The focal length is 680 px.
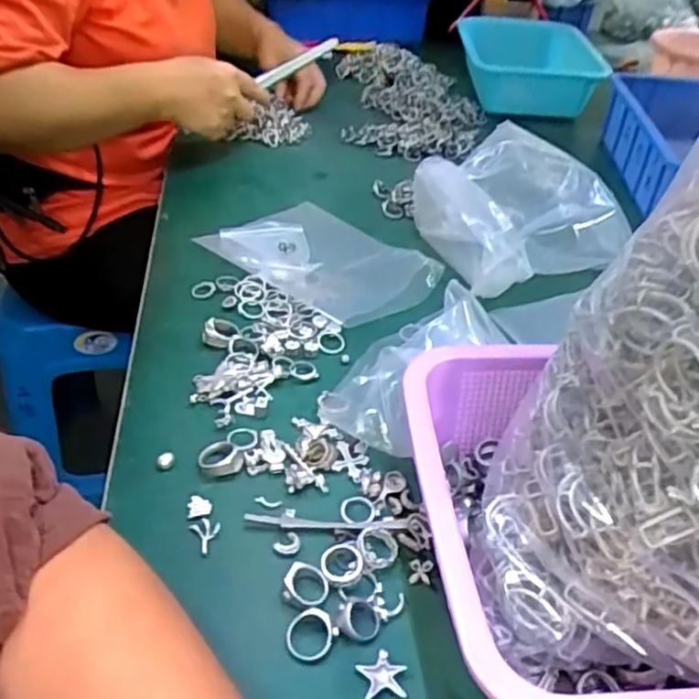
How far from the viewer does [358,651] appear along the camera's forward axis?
0.342 m

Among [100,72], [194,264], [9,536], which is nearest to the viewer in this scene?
[9,536]

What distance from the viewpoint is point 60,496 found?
0.312 meters

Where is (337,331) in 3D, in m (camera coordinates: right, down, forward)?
(-0.010, -0.014, 0.540)

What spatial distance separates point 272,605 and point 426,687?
0.088m

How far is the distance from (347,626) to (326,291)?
0.300 meters

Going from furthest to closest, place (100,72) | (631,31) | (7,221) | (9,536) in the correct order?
1. (631,31)
2. (7,221)
3. (100,72)
4. (9,536)

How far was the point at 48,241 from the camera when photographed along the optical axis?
0.799 m

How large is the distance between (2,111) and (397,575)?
55.9 cm

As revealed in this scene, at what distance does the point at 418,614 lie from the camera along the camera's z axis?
0.361 metres

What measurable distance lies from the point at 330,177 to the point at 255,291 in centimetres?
25.3

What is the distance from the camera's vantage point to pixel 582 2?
130.2 cm

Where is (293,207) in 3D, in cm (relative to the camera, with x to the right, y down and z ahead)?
(-5.8, -14.8, 70.1)

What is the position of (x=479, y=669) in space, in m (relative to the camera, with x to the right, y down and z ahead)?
(0.051, 0.125, 0.264)

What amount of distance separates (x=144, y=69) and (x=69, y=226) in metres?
0.230

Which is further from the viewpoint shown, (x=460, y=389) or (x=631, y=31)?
(x=631, y=31)

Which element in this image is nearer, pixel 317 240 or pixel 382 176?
pixel 317 240

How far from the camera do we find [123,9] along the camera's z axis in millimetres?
645

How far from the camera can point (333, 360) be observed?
520 mm

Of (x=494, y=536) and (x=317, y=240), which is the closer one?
(x=494, y=536)

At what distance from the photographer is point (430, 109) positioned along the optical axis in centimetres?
93.2

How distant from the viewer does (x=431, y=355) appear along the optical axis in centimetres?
40.8

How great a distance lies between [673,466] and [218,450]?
0.281 metres
